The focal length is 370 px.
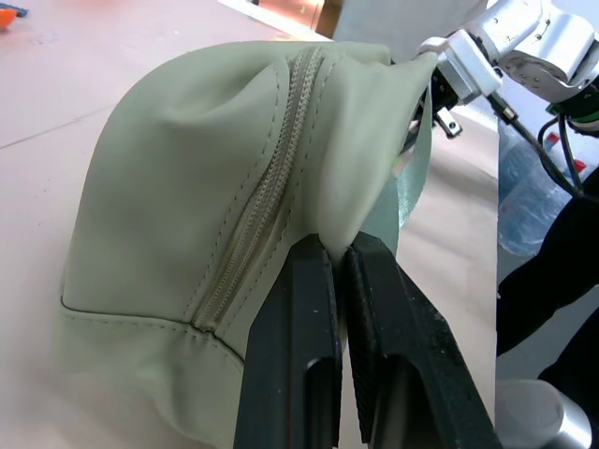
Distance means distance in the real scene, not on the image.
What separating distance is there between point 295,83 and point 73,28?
45.8cm

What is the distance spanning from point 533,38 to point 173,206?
338 mm

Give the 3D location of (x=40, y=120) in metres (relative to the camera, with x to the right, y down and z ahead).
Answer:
(-0.208, -0.084, 0.287)

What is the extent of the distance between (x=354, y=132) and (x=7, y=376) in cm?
18.1

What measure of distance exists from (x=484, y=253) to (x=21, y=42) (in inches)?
19.54

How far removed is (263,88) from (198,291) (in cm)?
6.1

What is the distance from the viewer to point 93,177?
107 mm

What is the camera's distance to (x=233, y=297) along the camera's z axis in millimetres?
110

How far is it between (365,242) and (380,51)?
0.276 ft

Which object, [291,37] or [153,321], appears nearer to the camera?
[153,321]

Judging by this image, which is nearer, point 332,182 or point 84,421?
point 332,182

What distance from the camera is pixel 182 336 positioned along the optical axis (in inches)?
4.64

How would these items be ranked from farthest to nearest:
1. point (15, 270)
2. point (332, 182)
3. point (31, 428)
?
point (15, 270), point (31, 428), point (332, 182)

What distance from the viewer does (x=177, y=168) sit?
0.331 ft

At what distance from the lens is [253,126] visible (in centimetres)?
9.2

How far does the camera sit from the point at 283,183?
0.096 m

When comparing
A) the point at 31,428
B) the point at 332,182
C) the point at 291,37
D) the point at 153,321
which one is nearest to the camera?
the point at 332,182

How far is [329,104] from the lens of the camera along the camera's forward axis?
9.1cm

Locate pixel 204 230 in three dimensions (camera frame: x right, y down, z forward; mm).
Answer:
(-29, 1, 107)

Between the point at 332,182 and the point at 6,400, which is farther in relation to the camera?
the point at 6,400

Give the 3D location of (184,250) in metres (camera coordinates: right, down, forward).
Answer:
(-0.035, 0.007, 0.110)

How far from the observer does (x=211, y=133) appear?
0.094 m

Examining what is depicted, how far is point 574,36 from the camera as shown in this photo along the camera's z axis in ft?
0.995
